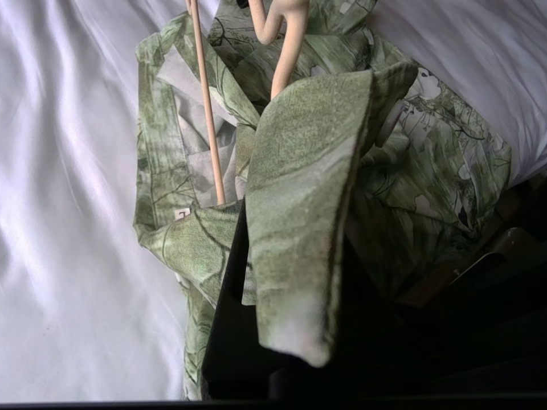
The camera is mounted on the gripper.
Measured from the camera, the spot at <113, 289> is 0.273 m away.
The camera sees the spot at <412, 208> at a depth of 0.403 m.
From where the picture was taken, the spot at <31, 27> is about 0.315 m away.
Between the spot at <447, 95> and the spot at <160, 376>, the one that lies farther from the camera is the spot at <447, 95>.
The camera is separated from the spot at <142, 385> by 0.268 m.
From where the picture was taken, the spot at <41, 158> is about 0.291 m away.
